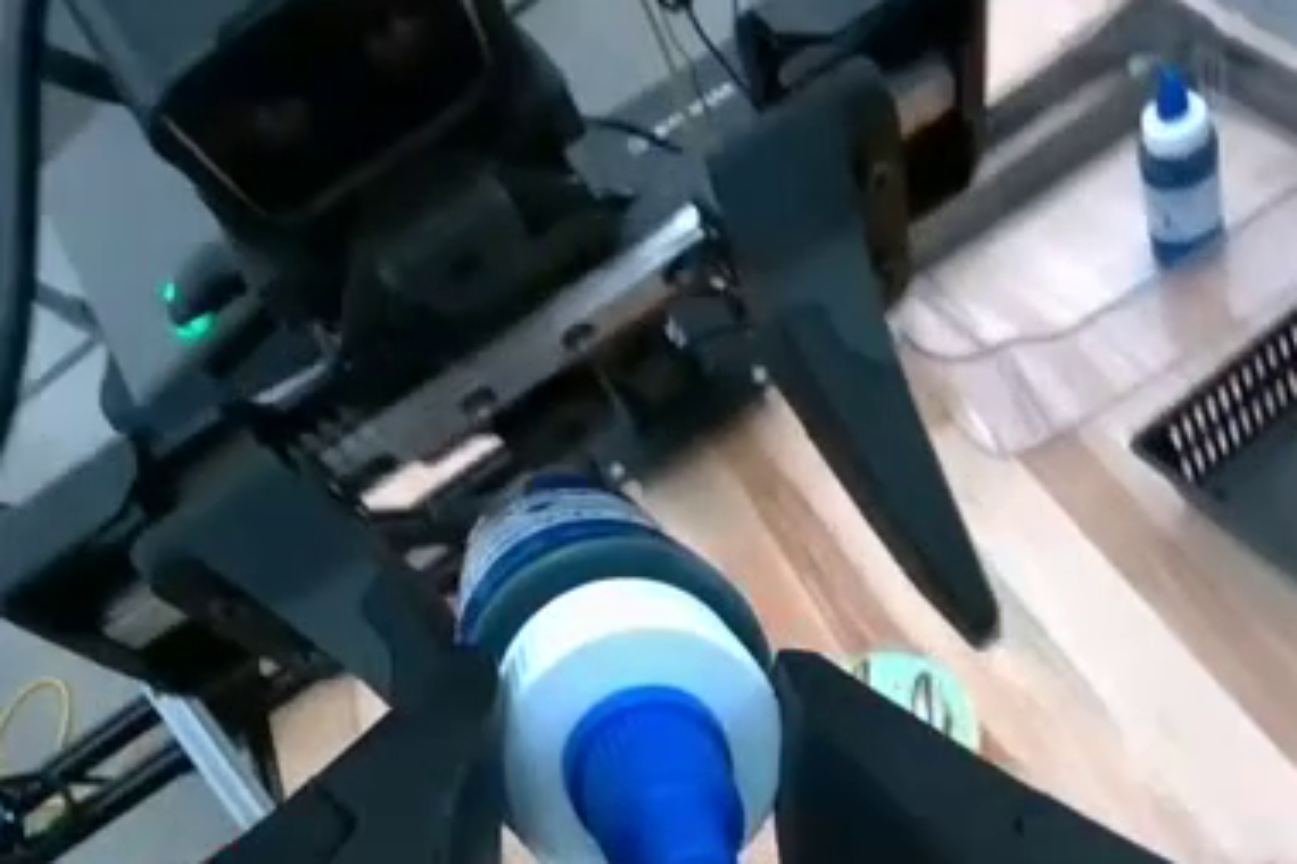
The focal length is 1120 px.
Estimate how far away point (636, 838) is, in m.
0.087
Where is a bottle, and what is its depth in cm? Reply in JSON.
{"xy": [1182, 148], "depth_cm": 53.0}
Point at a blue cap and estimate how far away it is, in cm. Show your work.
Pixel: (650, 780)
Edges: (588, 826), (734, 790)
Size in the image = sqrt((734 - 588)^2 + (826 - 790)^2) = 150 px
Real size ≈ 1.2 cm
Depth = focal length * real size / size in the image = 1120 * 1.2 / 150 = 9.0 cm
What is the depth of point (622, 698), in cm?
9.7
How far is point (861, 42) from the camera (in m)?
0.166
